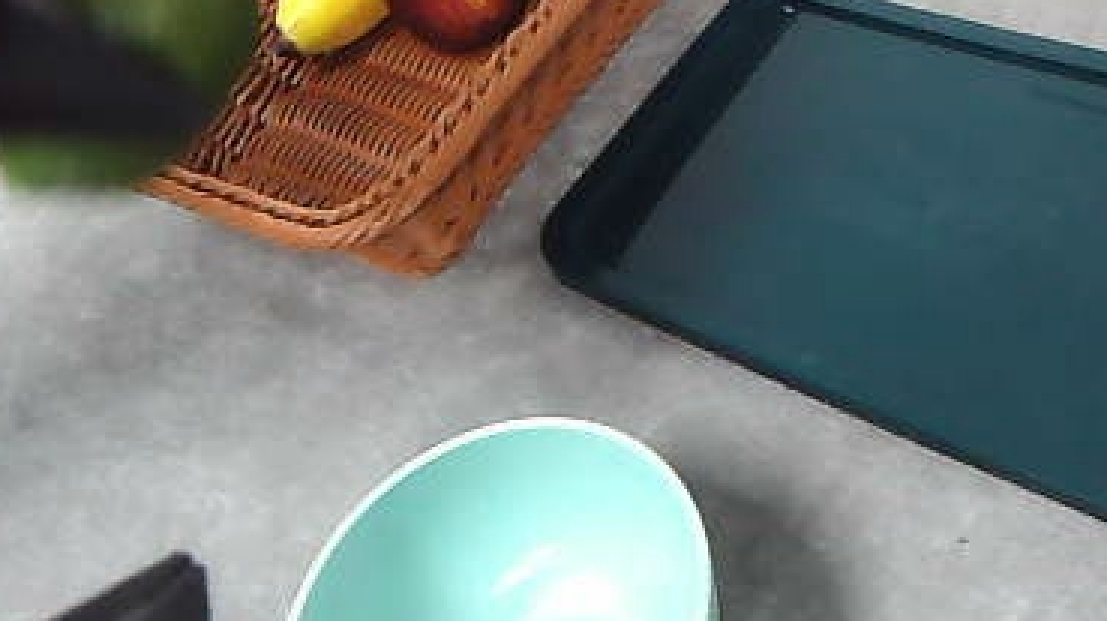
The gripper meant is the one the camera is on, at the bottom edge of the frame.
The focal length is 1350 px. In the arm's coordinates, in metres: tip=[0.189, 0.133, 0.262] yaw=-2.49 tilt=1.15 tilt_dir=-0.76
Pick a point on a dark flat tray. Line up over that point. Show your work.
Dark flat tray: pixel (994, 247)
Going straight down, the gripper lands: below the image
Error right in the image ≈ 0.021 m
Error up in the image ≈ 0.245 m
Image right, in the arm's axes = (cos(yaw), sin(yaw)) = (cos(-2.49), sin(-2.49)) = (-0.795, -0.606)
Image up, in the arm's axes = (-sin(yaw), cos(yaw)) = (0.606, -0.795)
Move = error right · image right + error up · image up = 0.021 · (-0.795, -0.606) + 0.245 · (0.606, -0.795) = (0.132, -0.208) m
New position = tip + move = (0.189, 0.133) + (0.132, -0.208) = (0.321, -0.075) m
Distance to move = √(0.132² + (-0.208)²) = 0.246 m
Lined up before moving (within 0.02 m)? 0.246 ≥ 0.02, so no
